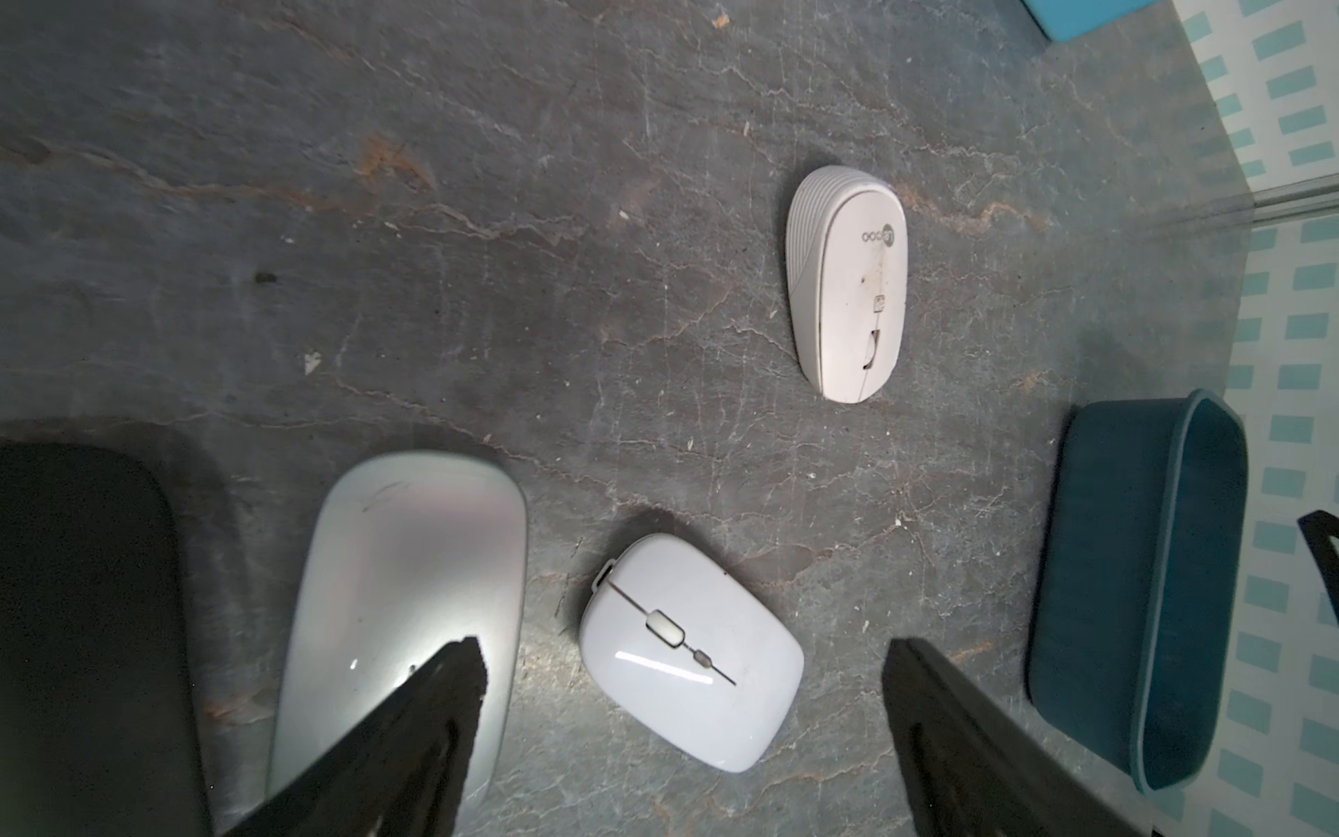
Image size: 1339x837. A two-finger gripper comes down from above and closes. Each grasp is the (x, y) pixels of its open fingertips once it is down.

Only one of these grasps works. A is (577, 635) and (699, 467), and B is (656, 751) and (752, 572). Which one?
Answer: B

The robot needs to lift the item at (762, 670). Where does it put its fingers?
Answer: [[635, 746], [748, 559]]

